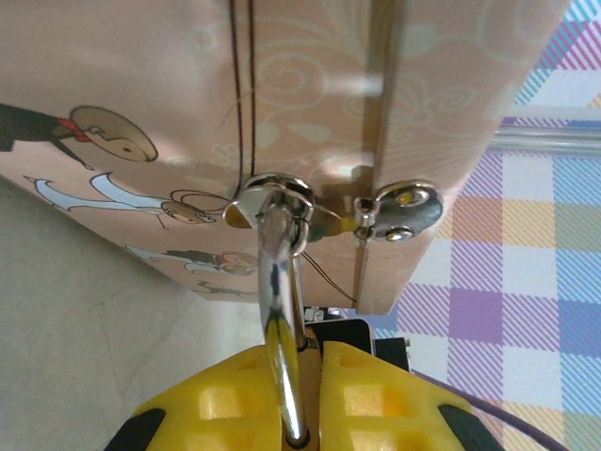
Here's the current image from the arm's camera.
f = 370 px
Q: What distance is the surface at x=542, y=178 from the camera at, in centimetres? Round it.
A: approx. 69 cm
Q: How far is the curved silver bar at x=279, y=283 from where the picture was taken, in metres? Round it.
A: approx. 0.06 m
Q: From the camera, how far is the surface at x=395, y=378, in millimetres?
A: approx. 73 mm
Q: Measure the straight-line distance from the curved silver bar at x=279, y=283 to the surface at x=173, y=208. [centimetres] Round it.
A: approx. 3 cm
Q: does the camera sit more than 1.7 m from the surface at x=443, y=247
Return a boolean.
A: false
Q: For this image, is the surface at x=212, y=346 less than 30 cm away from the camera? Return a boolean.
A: true
